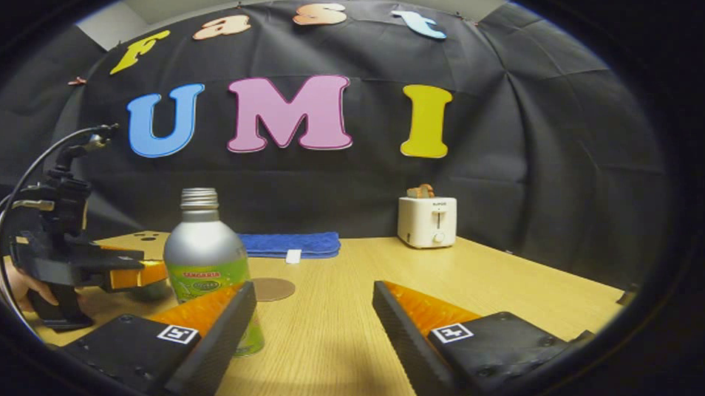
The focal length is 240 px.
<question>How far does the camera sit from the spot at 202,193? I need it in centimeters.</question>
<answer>13.4 centimeters</answer>
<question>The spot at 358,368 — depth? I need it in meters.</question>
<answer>0.160 meters</answer>
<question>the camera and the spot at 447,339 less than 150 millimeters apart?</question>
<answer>yes</answer>
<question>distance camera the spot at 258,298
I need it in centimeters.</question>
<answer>29.3 centimeters</answer>
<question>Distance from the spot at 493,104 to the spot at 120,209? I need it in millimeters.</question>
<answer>1340 millimeters</answer>
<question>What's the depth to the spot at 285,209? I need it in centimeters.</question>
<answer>67.5 centimeters</answer>
